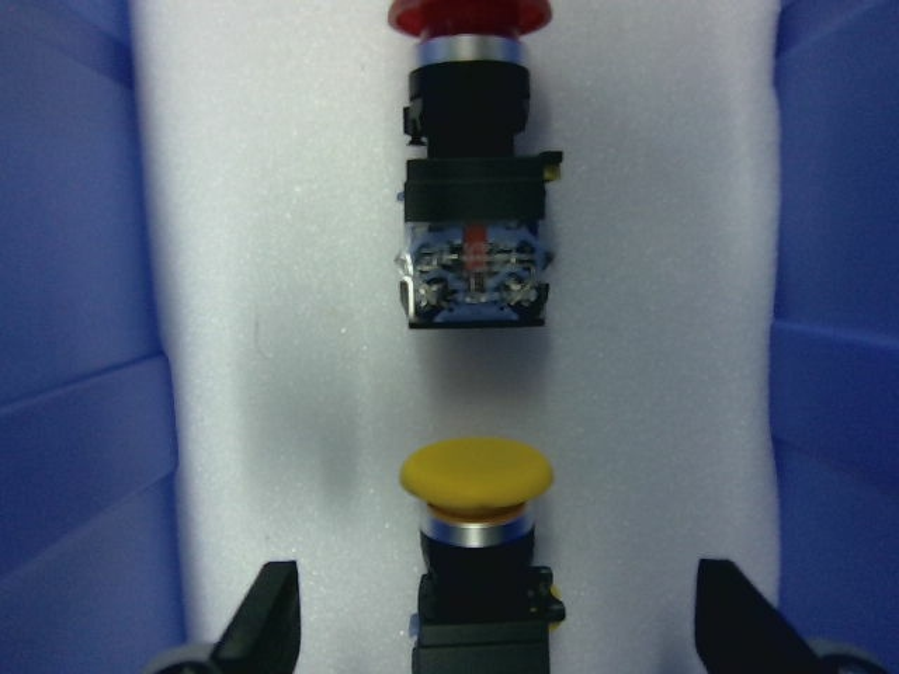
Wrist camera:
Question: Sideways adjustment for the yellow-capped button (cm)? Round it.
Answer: Left by 1 centimetre

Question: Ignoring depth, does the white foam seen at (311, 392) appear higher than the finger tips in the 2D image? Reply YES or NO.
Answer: YES

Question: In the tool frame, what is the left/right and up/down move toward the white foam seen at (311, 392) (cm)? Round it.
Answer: Left by 5 centimetres, up by 4 centimetres

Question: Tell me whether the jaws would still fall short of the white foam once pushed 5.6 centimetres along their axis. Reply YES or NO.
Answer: NO

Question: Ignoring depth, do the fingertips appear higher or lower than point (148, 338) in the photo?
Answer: Lower

